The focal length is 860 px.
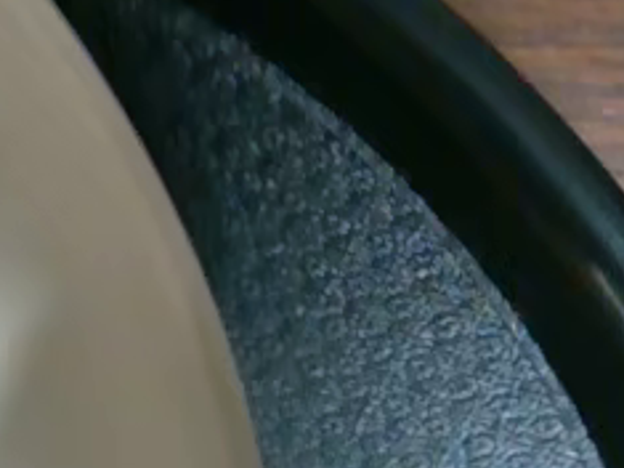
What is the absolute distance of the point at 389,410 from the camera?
128 mm

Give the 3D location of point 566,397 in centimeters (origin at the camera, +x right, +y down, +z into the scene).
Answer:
(3.5, 2.3, 13.0)

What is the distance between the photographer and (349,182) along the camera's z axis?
0.392 ft

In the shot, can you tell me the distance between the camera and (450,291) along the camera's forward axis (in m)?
0.124

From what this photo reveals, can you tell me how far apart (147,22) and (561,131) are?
0.055 metres

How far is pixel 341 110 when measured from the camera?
11.7 cm

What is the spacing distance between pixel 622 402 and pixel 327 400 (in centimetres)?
4.0

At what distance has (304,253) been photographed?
0.397ft

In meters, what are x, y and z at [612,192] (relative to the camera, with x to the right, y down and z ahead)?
(0.037, -0.005, 0.116)

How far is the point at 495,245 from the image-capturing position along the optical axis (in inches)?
4.77

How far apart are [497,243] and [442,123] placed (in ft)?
0.061

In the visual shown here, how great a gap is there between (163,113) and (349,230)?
0.099 ft

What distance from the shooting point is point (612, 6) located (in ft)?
0.398

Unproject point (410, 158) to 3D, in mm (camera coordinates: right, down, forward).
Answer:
(13, -10, 118)

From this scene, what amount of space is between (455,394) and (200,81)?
0.057m

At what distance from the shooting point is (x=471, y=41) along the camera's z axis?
11.0 cm

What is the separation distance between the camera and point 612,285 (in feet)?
0.386
